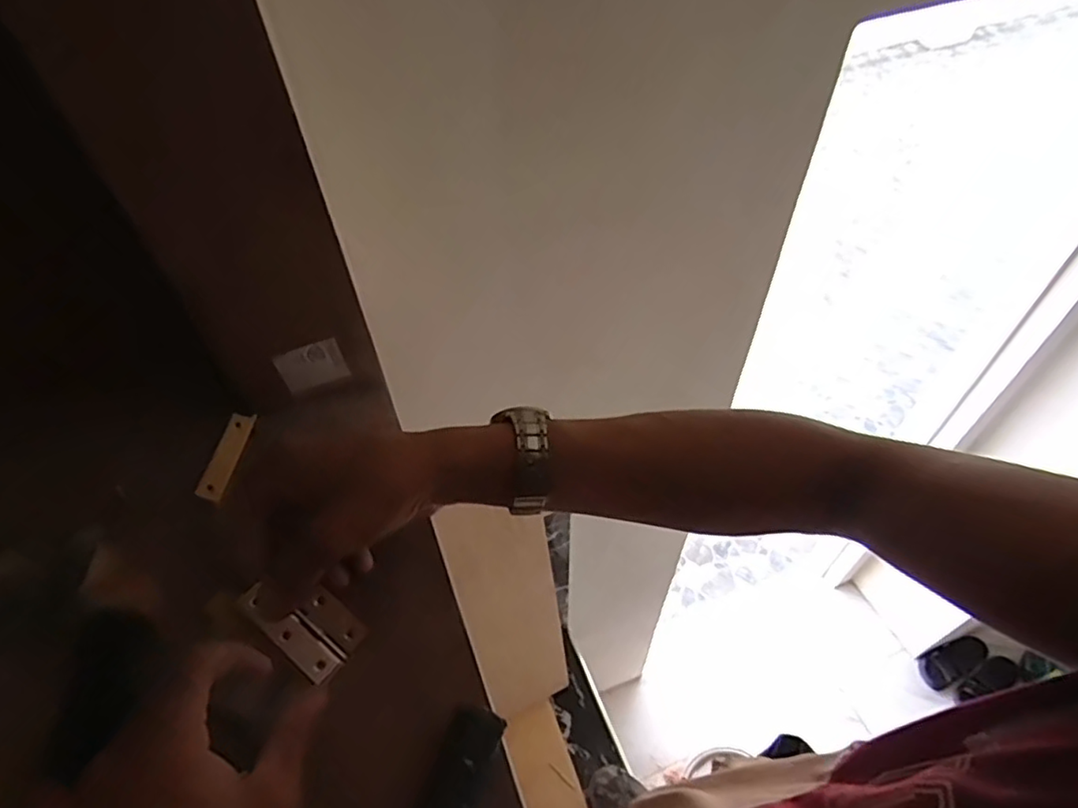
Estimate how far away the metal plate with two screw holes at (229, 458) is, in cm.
44.4
